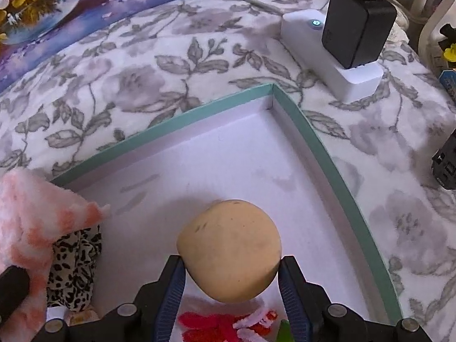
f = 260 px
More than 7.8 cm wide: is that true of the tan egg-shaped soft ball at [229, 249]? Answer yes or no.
no
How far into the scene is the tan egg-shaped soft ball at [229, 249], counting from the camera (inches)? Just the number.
4.3
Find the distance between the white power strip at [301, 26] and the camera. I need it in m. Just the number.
0.206
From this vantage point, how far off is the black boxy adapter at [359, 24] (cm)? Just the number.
13.6
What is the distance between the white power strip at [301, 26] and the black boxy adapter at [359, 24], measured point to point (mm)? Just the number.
85
